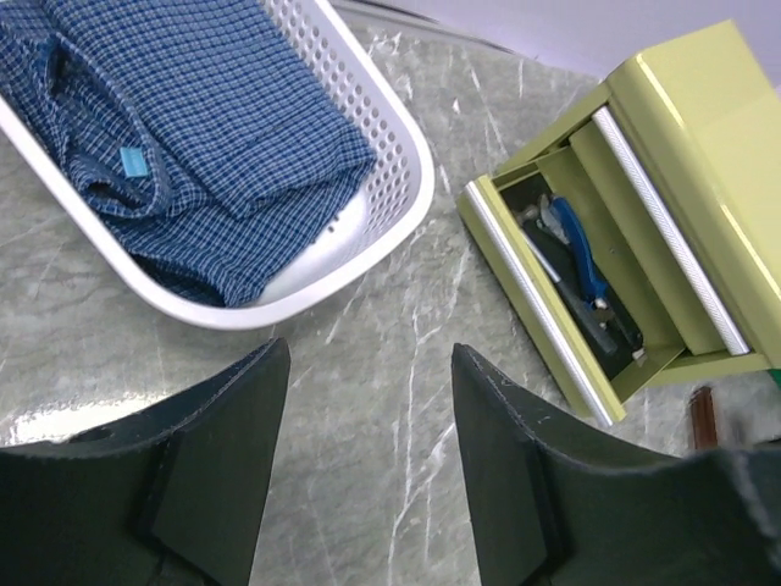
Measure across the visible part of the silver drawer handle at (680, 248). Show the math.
Actual span ≈ 23.9 cm
Edge pixels: (599, 110), (741, 353)
Span in the image = √((741 - 599)² + (353 - 110)²) = 281 px
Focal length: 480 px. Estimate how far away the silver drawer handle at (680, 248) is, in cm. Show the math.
Distance from the camera = focal length × actual span / span in the image = 480 × 23.9 / 281 = 40.8 cm
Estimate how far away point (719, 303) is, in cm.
39.6
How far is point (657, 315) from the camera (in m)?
0.484
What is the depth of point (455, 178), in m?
0.498
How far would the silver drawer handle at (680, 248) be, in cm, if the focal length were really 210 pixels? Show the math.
Distance from the camera = focal length × actual span / span in the image = 210 × 23.9 / 281 = 17.9 cm
